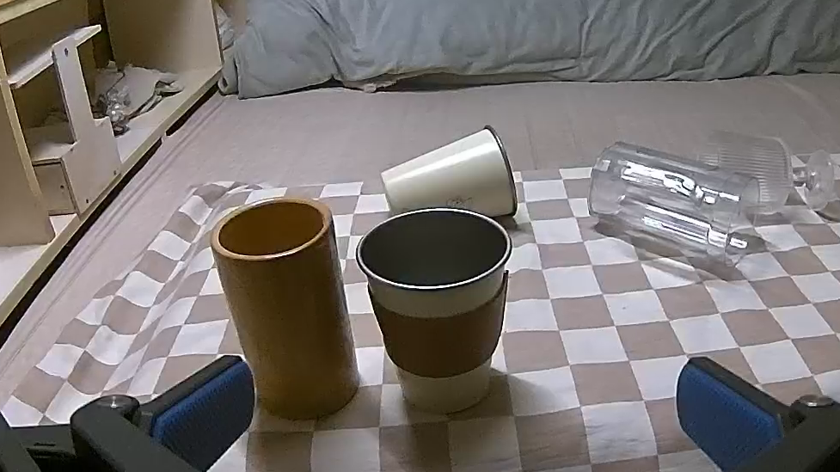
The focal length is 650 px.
Which way does the wooden cup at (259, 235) need to move, left or right, to be horizontally centred in the photo?
=> right
Is the wooden cup less broad than 3.4 centimeters? Yes or no?
=> no
